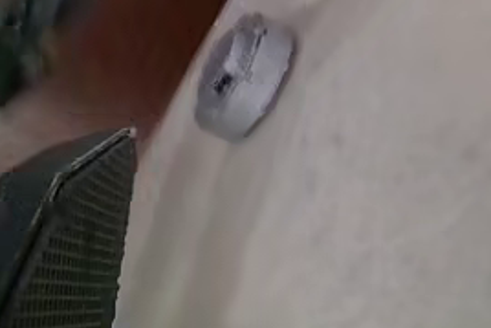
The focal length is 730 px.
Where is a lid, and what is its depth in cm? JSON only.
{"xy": [244, 76], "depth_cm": 51.0}
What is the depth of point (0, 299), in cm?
6.3
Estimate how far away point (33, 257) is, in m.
0.068
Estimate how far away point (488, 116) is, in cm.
28.6
